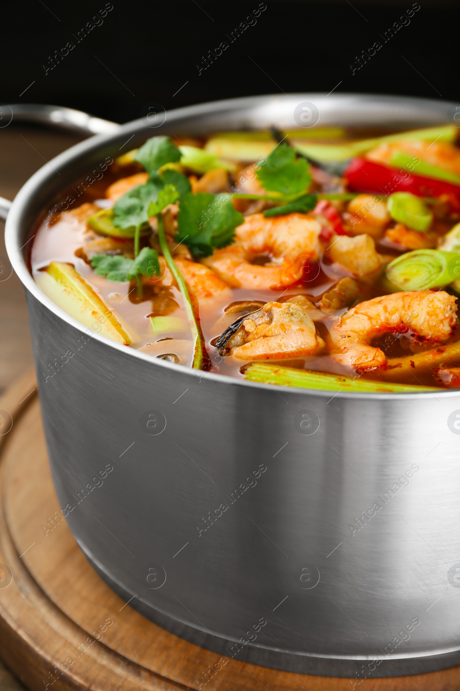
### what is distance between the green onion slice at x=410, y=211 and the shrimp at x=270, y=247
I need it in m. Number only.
0.057

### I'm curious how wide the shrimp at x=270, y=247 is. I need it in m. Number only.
0.026

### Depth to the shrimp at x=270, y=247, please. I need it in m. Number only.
0.349

